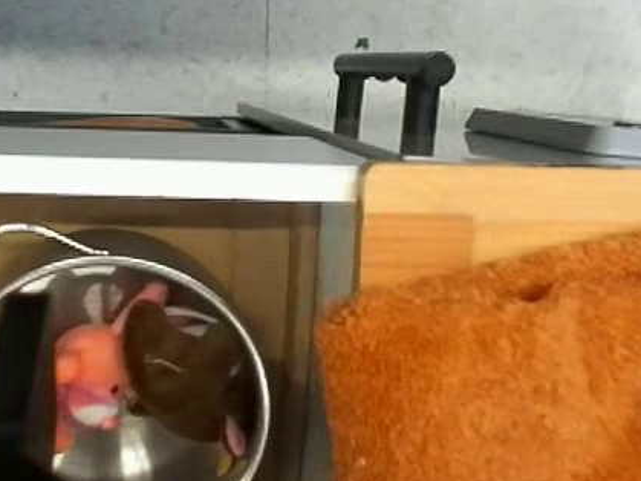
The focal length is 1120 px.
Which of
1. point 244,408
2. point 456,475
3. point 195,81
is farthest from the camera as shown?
point 195,81

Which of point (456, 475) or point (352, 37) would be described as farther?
point (352, 37)

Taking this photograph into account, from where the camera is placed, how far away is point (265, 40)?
91.9cm

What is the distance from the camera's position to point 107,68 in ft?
2.950

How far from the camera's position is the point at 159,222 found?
437mm

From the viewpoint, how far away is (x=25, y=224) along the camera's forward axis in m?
0.429

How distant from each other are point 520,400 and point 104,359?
0.155 metres

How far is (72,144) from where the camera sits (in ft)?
1.282

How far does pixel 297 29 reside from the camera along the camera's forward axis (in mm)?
922

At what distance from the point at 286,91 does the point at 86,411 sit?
1.778 ft

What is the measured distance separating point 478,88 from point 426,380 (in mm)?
641

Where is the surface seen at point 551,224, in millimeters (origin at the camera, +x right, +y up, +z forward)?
(74, 6, 377)

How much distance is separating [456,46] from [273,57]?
0.152 meters

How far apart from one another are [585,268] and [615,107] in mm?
638

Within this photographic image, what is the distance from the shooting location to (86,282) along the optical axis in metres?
0.403

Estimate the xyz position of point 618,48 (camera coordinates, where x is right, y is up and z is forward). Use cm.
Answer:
(24.3, 16.0, 96.4)

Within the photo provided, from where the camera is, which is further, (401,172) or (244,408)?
(244,408)

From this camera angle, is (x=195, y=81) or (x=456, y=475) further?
(x=195, y=81)

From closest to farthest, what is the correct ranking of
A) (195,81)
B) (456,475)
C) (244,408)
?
(456,475) < (244,408) < (195,81)

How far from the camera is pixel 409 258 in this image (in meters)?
0.371

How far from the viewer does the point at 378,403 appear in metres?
0.346

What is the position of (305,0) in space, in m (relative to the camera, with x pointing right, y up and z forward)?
(-0.014, 0.197, 0.920)

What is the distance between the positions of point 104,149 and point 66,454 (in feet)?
0.414
